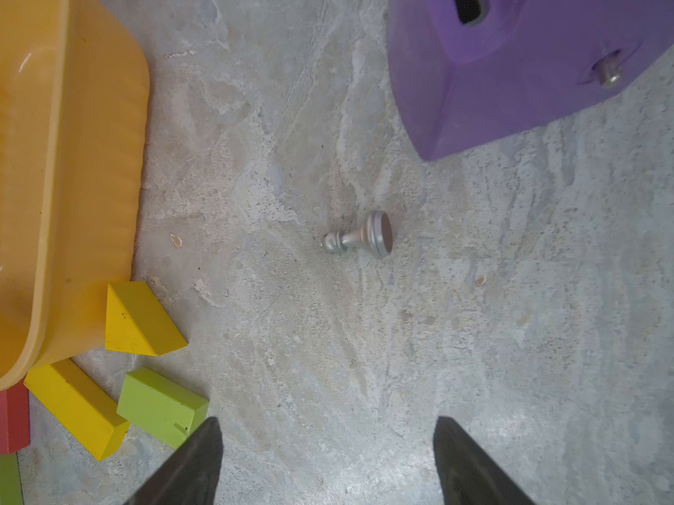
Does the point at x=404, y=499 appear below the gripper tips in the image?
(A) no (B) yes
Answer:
(B) yes
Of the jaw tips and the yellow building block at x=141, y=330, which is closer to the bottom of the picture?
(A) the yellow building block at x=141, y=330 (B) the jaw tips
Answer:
(B) the jaw tips
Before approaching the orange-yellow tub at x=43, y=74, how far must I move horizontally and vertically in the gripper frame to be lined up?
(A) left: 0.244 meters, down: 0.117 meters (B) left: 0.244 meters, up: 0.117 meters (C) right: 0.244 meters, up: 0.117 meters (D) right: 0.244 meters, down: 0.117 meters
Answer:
(B) left: 0.244 meters, up: 0.117 meters
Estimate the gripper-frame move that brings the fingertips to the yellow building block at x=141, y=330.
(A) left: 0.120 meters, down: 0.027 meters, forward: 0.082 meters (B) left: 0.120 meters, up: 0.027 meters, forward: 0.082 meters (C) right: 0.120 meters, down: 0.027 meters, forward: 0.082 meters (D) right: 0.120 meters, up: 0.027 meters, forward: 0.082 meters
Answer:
(A) left: 0.120 meters, down: 0.027 meters, forward: 0.082 meters
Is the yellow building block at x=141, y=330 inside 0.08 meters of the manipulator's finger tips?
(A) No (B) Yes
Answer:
(A) No
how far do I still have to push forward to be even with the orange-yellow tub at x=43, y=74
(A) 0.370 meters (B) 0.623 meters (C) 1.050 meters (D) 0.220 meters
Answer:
(D) 0.220 meters
